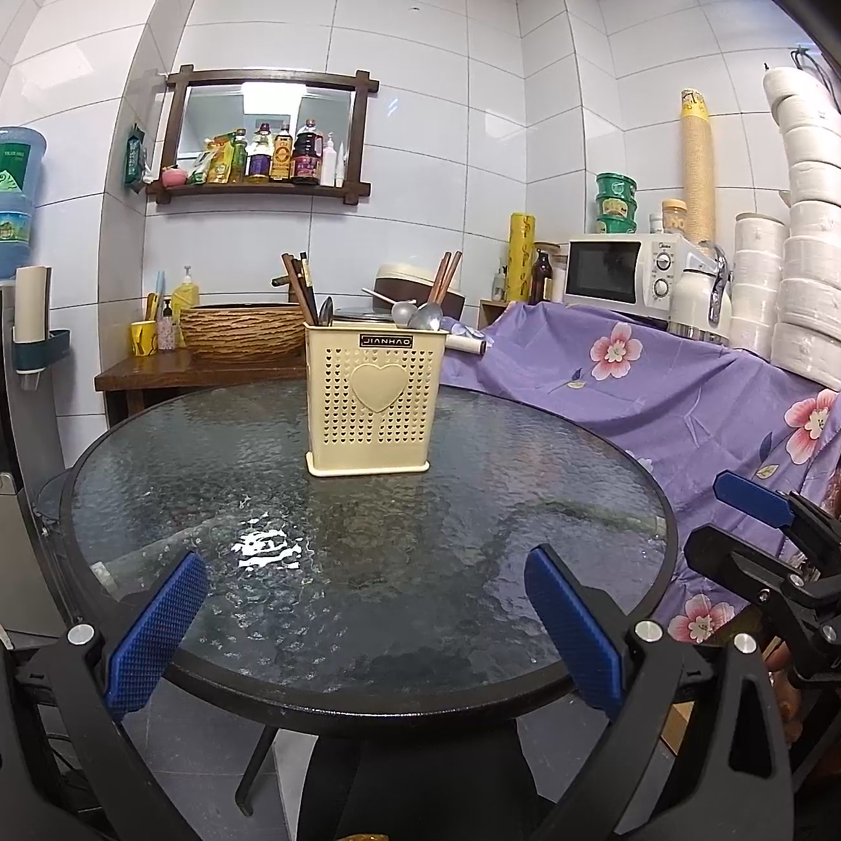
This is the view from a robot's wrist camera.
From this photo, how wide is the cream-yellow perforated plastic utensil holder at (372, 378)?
13.2 cm
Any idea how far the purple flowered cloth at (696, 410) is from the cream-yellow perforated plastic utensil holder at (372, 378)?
It comes to 70.3 cm.
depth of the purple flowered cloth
That's 60.5 cm.
